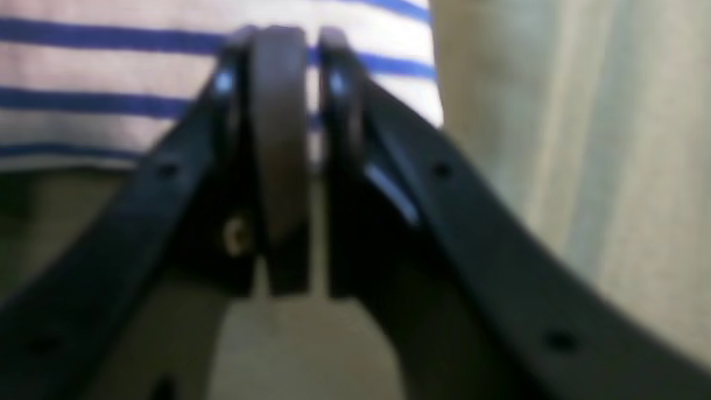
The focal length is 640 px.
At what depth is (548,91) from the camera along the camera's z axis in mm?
225

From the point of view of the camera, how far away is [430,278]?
0.076 metres

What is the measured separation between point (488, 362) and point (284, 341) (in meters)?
0.146

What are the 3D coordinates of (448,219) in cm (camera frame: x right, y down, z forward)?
(1.0, 0.2, 7.5)

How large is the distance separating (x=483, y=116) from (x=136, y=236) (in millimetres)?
168

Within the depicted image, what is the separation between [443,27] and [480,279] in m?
0.176

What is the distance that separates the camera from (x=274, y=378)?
200mm

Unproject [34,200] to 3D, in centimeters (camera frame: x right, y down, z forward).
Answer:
(-10.6, 0.0, 20.5)

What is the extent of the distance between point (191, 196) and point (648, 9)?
211 mm

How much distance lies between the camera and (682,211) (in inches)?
8.69

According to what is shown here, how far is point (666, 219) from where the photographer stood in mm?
220

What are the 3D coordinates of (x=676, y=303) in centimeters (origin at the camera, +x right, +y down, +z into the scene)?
(10.1, 3.2, 21.6)

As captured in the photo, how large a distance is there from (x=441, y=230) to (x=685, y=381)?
0.027 metres

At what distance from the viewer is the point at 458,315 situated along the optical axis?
0.069m

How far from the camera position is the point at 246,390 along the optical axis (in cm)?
19.9

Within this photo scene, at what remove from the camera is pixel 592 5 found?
23.2 centimetres

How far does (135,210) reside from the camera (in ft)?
0.249

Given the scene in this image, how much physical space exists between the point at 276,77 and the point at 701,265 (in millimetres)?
179
